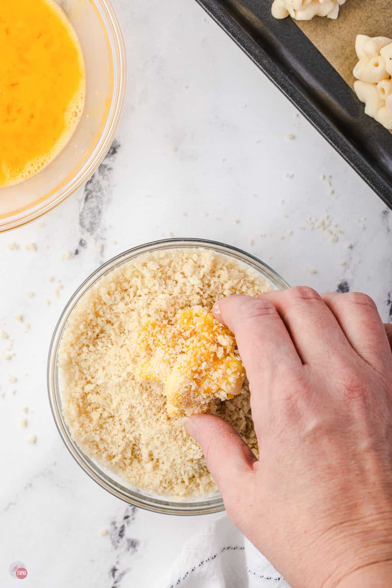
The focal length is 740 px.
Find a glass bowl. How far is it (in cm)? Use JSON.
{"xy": [56, 391], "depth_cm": 35.7}
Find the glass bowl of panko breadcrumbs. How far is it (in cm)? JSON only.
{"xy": [153, 370], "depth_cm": 32.0}
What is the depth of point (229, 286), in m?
0.342
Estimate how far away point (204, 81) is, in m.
0.382
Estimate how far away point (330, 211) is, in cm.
39.0
